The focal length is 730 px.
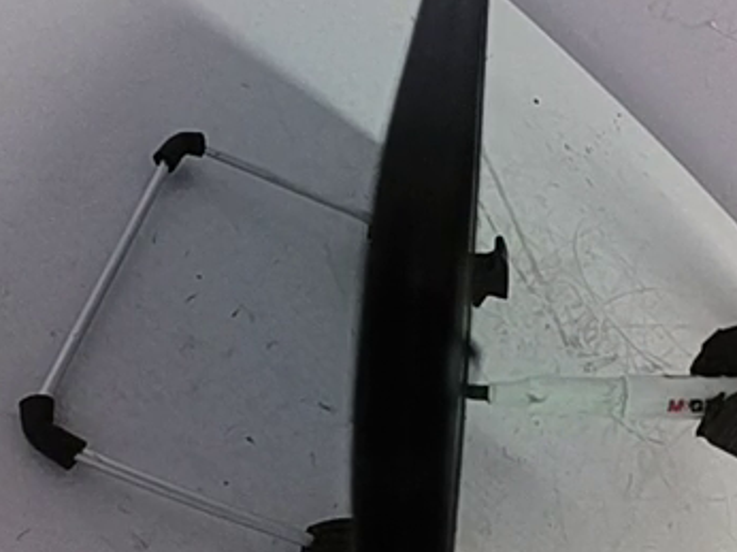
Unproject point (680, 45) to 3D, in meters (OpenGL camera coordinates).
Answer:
(0.287, 0.211, -0.603)

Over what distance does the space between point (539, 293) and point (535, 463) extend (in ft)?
0.358

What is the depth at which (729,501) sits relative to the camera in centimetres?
36.0

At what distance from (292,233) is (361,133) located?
0.098 meters

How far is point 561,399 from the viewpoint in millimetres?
148

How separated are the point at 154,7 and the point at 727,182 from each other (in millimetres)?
528

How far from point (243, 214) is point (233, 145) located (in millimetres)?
42

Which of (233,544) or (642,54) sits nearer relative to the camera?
(233,544)

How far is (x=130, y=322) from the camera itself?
9.99 inches

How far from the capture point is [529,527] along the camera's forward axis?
0.286 m

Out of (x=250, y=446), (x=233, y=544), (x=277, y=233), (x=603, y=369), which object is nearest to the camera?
(x=233, y=544)

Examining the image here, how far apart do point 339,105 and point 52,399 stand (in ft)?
0.793

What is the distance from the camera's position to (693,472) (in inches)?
14.24

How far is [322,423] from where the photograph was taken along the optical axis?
270mm

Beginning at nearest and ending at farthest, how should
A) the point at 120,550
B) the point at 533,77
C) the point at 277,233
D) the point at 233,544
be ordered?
the point at 120,550, the point at 233,544, the point at 277,233, the point at 533,77

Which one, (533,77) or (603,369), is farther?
(533,77)

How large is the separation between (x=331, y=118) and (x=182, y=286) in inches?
6.08

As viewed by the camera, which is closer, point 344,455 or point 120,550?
point 120,550

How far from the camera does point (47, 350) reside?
231 mm

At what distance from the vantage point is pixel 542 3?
664 millimetres

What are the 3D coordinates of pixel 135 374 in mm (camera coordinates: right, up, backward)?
(-81, -34, -243)

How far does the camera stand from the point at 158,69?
0.342m

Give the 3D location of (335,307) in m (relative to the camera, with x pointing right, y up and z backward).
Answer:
(-0.014, -0.014, -0.309)
